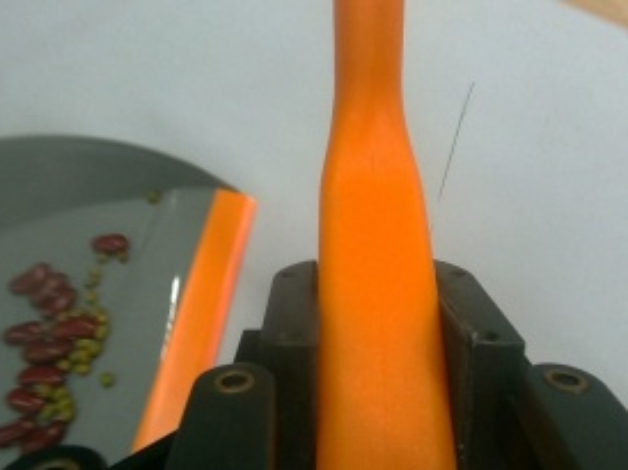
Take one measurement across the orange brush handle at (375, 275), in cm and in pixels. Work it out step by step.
Real size ≈ 2.1 cm
Endpoints: (319, 275), (434, 275)
Size in the image = 434 − 319 = 115 px
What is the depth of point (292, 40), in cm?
27.4
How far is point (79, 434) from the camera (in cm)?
16.6
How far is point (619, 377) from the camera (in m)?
0.169
